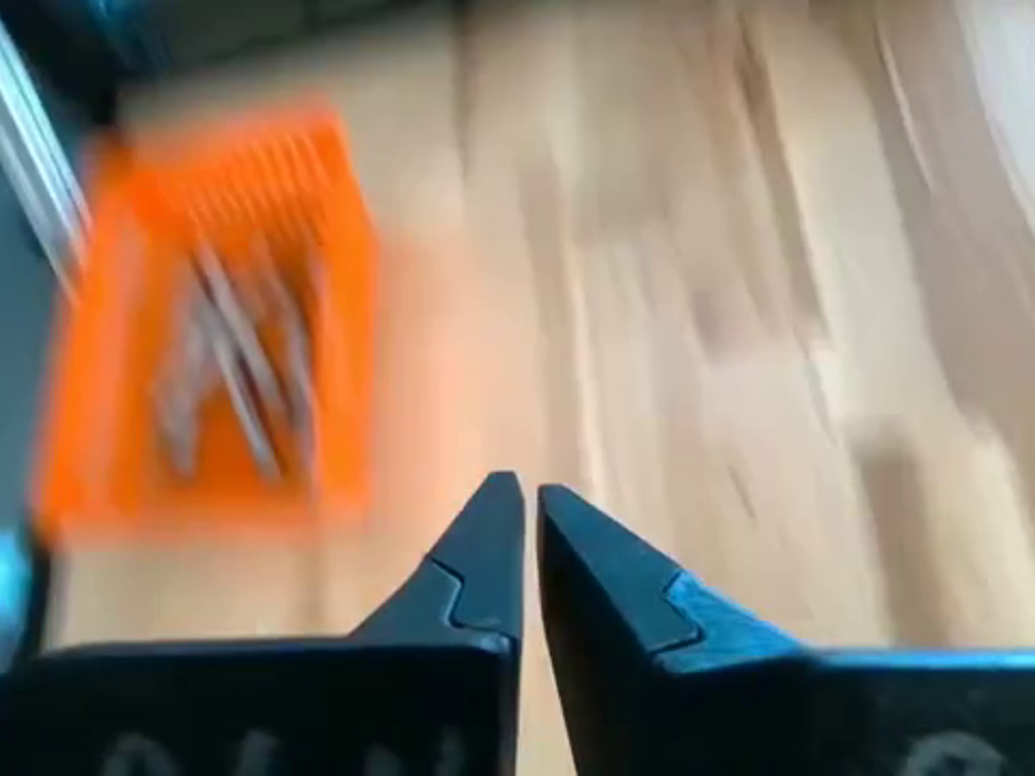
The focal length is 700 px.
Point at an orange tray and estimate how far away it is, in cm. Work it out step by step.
Location: (231, 186)
Edge pixels: (199, 527), (211, 130)
Size in the image = √((211 − 199)² + (527 − 130)²) = 397 px
Actual size ≈ 15.5 cm
Depth = focal length × actual size / size in the image = 700 × 15.5 / 397 = 27.3 cm
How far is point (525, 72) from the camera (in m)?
0.315
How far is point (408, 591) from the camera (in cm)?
7.0
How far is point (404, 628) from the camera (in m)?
0.062
